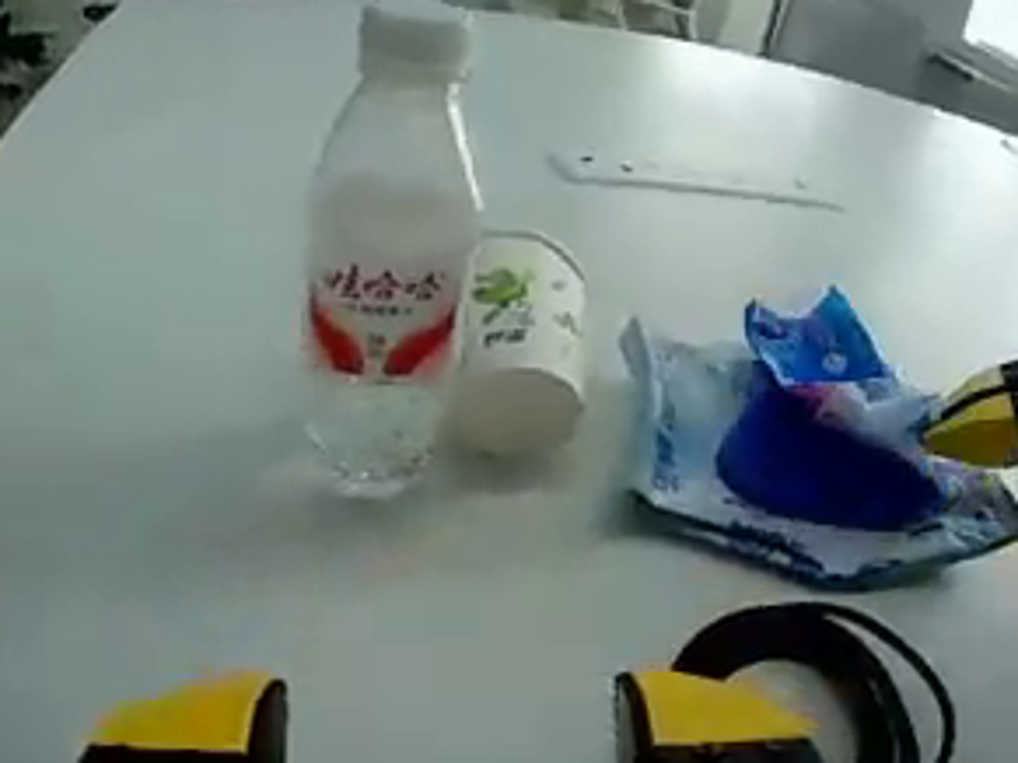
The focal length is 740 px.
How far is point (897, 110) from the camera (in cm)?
112.6
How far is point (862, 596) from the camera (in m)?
0.27
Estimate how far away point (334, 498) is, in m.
0.28
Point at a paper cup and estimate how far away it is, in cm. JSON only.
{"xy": [519, 397], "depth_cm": 28.1}
